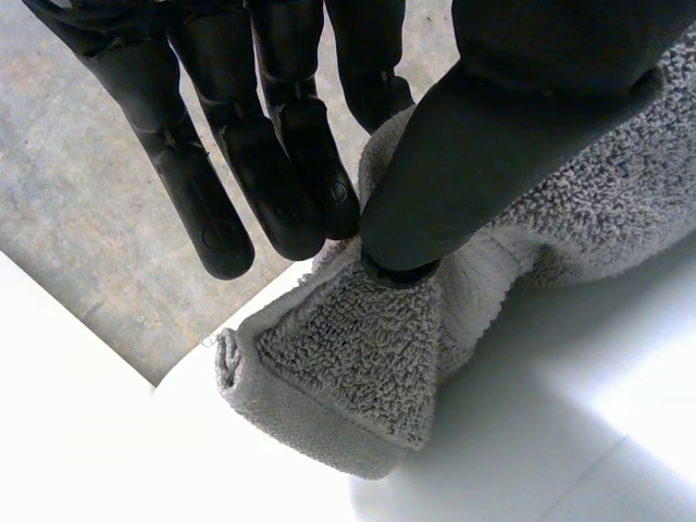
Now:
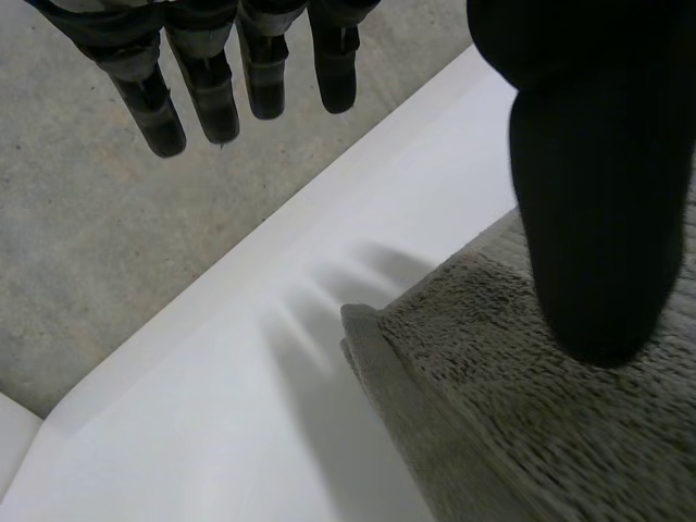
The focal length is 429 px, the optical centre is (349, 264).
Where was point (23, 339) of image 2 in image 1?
[143, 325]
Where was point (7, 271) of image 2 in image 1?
[135, 272]
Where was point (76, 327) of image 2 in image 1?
[180, 317]
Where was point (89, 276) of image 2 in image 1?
[191, 278]
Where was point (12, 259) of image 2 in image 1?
[140, 264]
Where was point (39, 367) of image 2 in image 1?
[153, 346]
